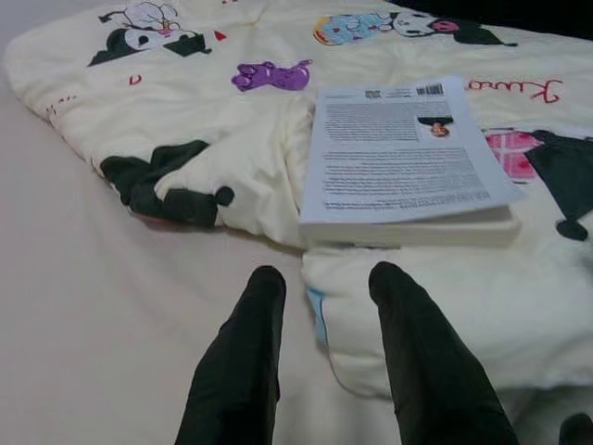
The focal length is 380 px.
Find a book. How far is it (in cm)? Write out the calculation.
Location: (404, 171)
Opposite edges: (309, 162), (497, 161)
Span in pixels = sqrt((497 - 309)^2 + (162 - 161)^2) = 188 px
Actual span: about 14.0 cm
Distance = focal length * actual span / span in pixels = 380 * 14.0 / 188 = 28.3 cm
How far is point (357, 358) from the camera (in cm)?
23.8
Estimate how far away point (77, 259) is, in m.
0.377
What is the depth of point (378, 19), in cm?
59.8
